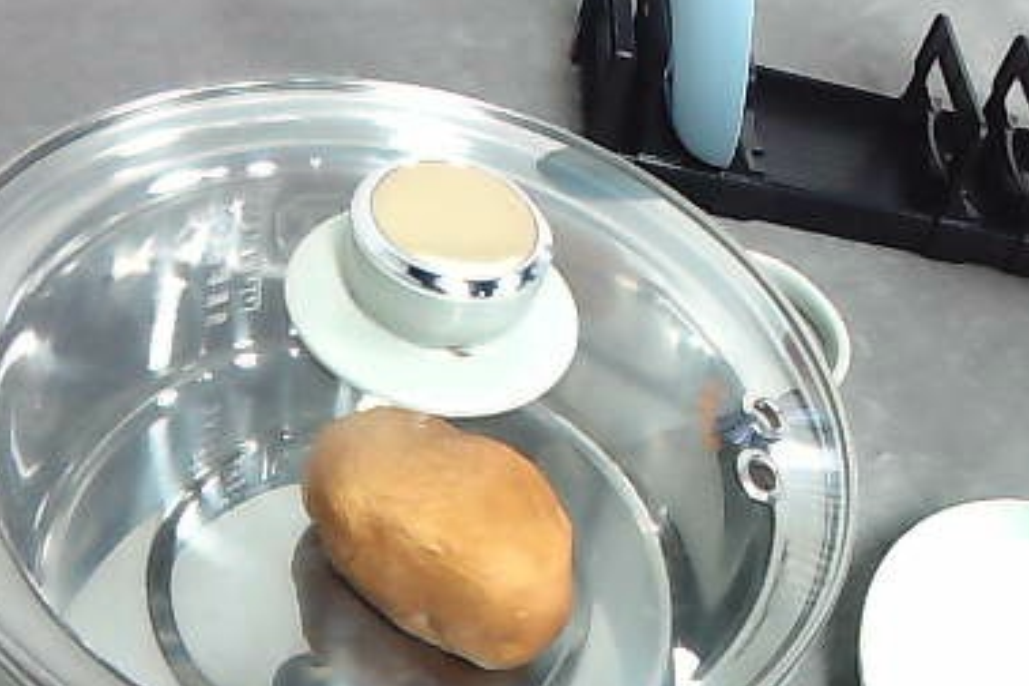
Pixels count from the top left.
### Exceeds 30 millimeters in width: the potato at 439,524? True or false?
true

